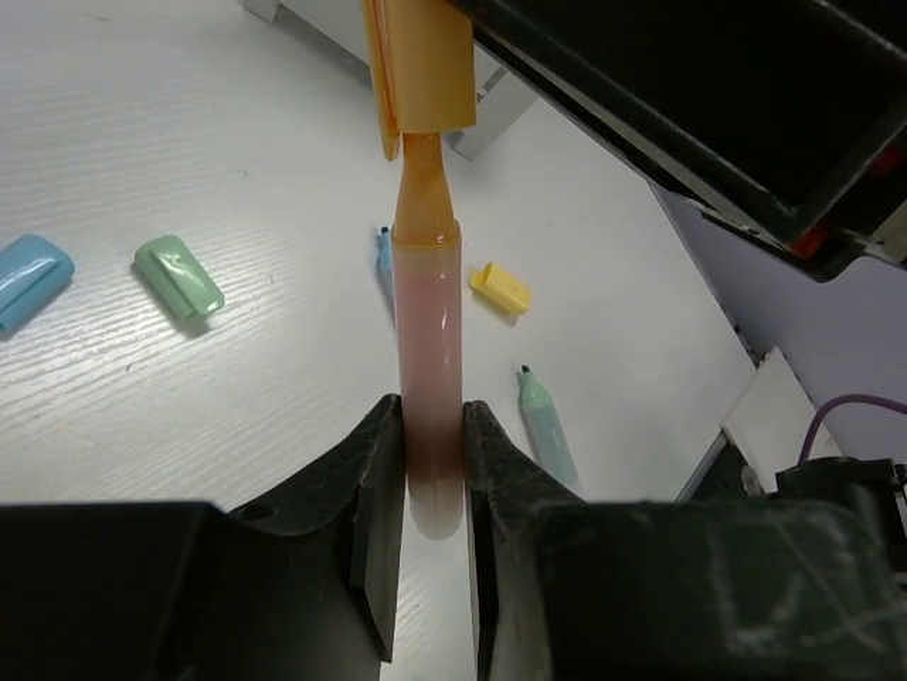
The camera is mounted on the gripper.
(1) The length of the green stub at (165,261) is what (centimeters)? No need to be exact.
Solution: 4
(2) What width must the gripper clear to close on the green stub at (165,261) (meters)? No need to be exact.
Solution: 0.02
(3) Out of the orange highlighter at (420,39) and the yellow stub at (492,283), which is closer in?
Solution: orange highlighter
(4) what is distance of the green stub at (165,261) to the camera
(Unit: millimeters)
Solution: 257
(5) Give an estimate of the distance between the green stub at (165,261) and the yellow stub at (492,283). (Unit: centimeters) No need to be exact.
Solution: 20
